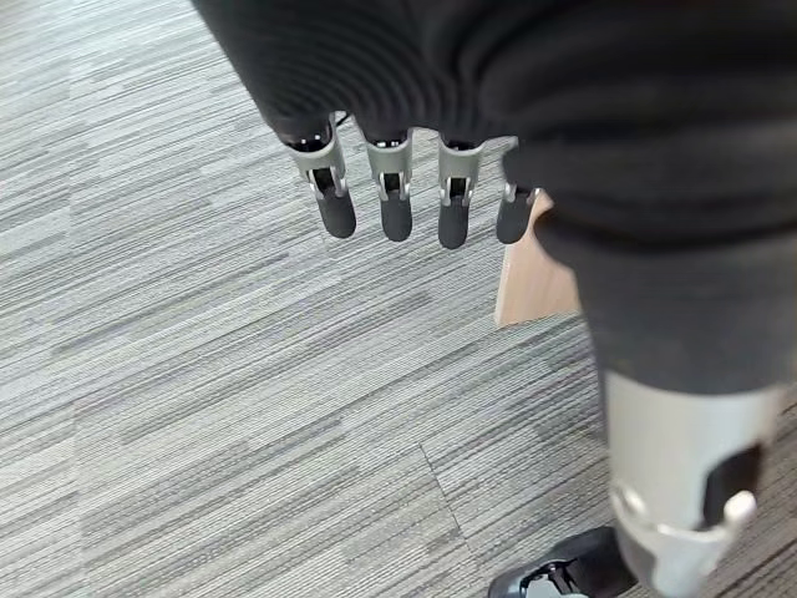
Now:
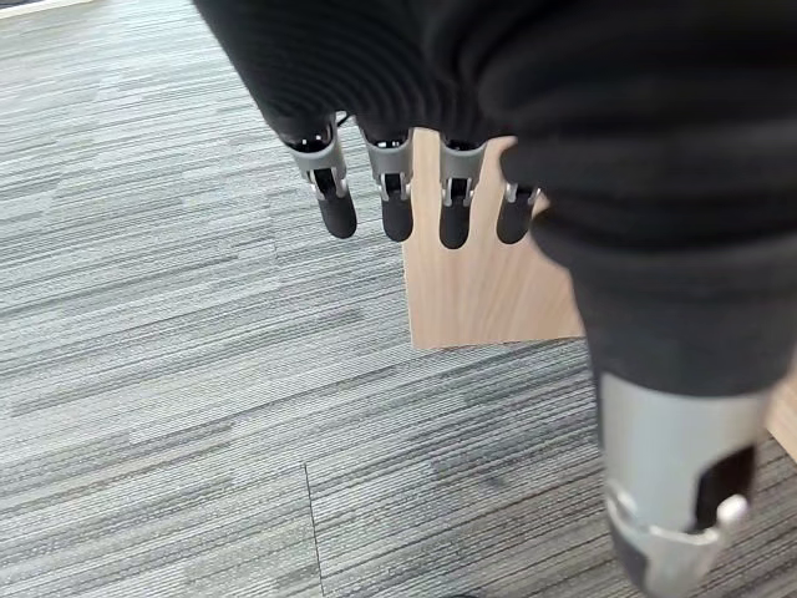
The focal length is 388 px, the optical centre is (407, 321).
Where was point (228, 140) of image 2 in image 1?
[234, 124]
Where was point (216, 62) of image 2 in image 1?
[188, 34]
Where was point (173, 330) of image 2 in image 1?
[252, 338]
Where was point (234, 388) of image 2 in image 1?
[331, 384]
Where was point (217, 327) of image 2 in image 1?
[293, 328]
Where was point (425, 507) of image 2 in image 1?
[538, 466]
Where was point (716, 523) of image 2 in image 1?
on the gripper
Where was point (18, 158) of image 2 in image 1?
[12, 177]
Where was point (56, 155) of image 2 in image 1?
[54, 166]
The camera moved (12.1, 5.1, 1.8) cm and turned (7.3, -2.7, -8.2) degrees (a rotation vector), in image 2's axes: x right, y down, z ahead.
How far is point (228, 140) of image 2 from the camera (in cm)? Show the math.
Same point in image 1: (234, 124)
Lens distortion: small
With the camera's turn undone = (234, 124) rotated by (-7.3, 2.7, 8.2) degrees = (288, 166)
Disparity in x = 288 - 228 = 60 px
Pixels from centre = 288 - 407 = -119 px
Depth = (focal length * move right - pixels from centre * move ahead) / disparity = (388 * 12.1 - (-119) * 1.8) / 60 = (4694.8 - (-214.2)) / 60 = 4909 / 60 = 81.8 cm
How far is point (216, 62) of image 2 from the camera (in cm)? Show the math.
Same point in image 1: (188, 34)
Lens distortion: small
With the camera's turn undone = (188, 34) rotated by (-7.3, 2.7, 8.2) degrees = (263, 86)
Disparity in x = 263 - 216 = 47 px
Pixels from centre = 263 - 407 = -144 px
Depth = (focal length * move right - pixels from centre * move ahead) / disparity = (388 * 12.1 - (-144) * 1.8) / 47 = (4694.8 - (-259.2)) / 47 = 4954 / 47 = 105.4 cm
